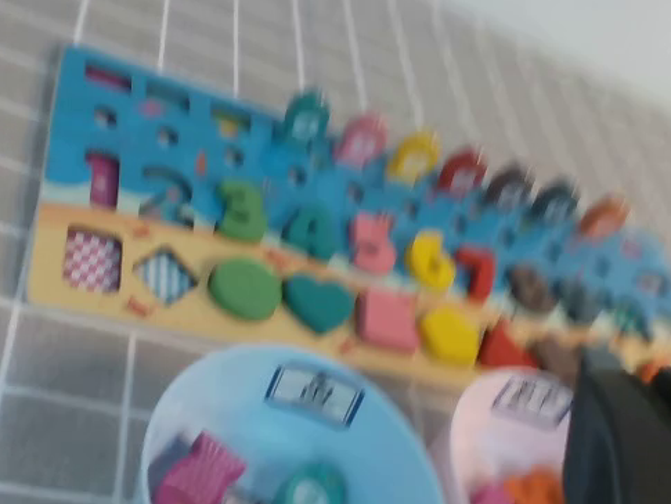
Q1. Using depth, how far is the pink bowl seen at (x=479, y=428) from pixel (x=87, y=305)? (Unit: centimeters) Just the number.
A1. 18.9

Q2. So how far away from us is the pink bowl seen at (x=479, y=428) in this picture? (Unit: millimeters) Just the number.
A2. 401

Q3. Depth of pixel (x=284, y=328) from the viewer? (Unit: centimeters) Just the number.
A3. 39.2

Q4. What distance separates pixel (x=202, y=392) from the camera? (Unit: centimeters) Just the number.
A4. 31.8

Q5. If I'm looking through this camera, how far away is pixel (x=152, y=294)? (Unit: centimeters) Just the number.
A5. 36.7

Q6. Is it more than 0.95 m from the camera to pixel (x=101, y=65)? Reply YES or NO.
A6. NO

